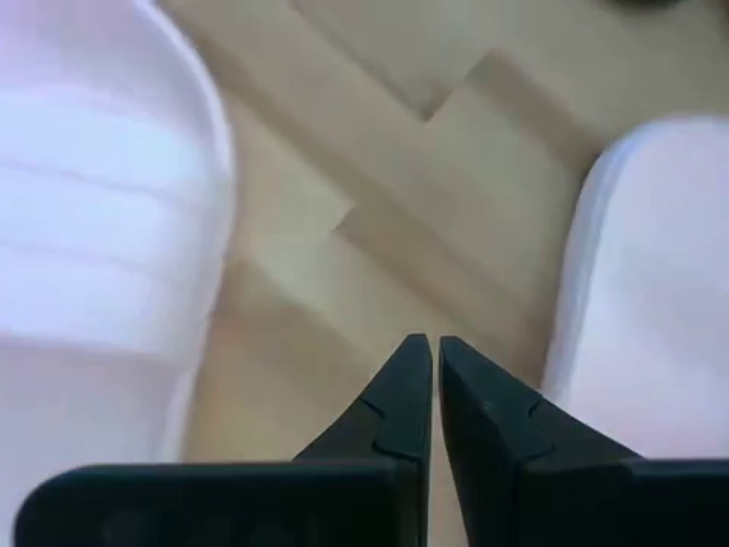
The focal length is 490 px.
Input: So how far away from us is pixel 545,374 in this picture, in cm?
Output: approx. 19.3cm
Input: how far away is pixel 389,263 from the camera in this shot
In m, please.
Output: approx. 0.199m
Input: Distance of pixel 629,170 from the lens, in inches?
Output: approx. 6.7in
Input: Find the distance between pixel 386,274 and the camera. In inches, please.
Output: approx. 7.8in
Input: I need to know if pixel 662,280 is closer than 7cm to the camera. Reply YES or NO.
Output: NO
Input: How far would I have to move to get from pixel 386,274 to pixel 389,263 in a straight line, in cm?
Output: approx. 0.4cm
